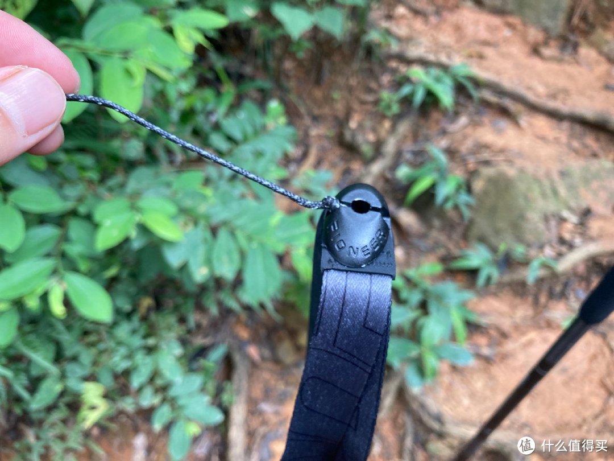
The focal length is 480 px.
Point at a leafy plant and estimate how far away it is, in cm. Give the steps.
Location: (428, 324)
Opposite edges: (420, 386), (432, 263)
Span in pixels = sqrt((432 - 420)**2 + (386 - 263)**2) = 124 px
Actual span ~ 17.0 cm
Depth = focal length * actual span / span in pixels = 480 * 17.0 / 124 = 65.8 cm
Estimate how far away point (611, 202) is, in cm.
81.6
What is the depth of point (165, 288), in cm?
60.5
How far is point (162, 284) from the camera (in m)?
0.603
